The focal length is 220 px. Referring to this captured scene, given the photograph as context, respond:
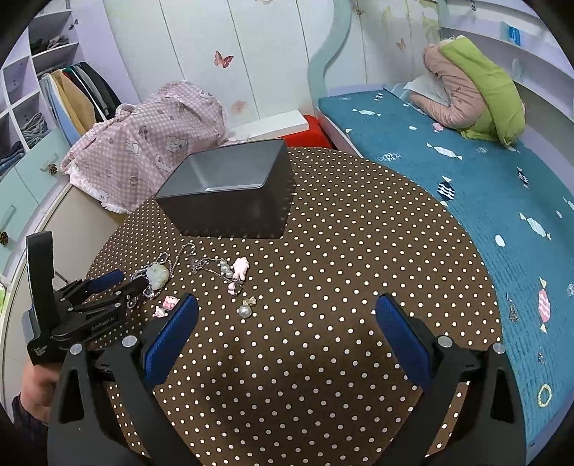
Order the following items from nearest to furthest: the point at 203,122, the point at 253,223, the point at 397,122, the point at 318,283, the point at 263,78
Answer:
1. the point at 318,283
2. the point at 253,223
3. the point at 397,122
4. the point at 203,122
5. the point at 263,78

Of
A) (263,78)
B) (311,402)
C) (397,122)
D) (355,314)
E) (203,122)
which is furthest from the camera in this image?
(263,78)

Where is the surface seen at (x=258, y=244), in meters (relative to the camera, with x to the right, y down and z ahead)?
(-0.029, 0.012, 0.234)

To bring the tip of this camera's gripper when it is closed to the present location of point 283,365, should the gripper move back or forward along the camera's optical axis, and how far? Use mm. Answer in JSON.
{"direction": "forward", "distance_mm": 20}

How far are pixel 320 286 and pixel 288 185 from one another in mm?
124

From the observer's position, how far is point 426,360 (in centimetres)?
5.7

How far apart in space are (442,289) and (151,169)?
898 millimetres

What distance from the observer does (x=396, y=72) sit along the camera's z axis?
114.0 cm

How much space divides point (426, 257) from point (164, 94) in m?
1.28

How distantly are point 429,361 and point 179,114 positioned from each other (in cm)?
116.1

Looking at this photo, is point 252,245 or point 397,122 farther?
point 397,122

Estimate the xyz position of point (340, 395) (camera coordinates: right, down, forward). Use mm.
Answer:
(39, 116, 124)

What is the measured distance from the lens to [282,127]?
3.859 ft

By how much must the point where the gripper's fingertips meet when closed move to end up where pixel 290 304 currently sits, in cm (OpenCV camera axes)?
(0.2, 2.4, 5.3)

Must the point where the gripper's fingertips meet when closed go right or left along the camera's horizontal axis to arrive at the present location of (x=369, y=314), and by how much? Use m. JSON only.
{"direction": "right", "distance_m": 0.065}

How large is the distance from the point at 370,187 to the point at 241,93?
1.34m

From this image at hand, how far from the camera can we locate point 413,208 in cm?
21.8

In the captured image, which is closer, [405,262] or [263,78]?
[405,262]

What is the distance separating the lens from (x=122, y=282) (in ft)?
0.79

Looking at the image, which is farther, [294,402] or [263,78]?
[263,78]

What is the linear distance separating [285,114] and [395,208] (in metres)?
1.34

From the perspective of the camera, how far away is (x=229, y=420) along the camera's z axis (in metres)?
0.12

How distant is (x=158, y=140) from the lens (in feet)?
2.40

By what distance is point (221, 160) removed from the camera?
0.24 m

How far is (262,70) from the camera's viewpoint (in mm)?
1117

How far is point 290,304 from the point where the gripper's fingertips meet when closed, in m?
0.06

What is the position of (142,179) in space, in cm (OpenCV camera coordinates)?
(-57.3, -21.5, 73.1)
